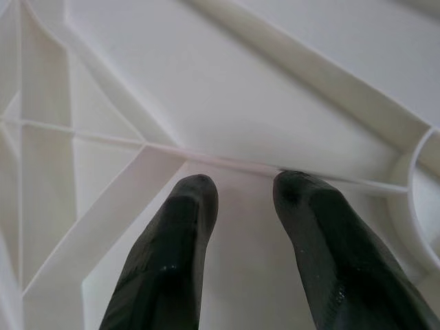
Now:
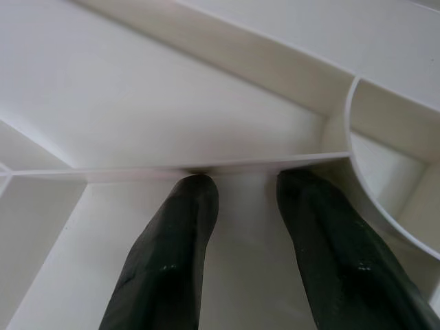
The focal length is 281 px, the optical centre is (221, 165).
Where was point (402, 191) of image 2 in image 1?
out of view
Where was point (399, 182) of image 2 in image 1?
out of view
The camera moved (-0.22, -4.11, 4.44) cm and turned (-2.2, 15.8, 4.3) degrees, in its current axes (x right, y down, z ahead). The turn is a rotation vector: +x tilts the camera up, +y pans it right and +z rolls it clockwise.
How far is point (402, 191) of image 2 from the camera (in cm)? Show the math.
In image 1: out of view, so can't triangulate
Depth ≈ 10.7 cm
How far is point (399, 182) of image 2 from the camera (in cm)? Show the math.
In image 1: out of view, so can't triangulate
Depth ≈ 10.8 cm
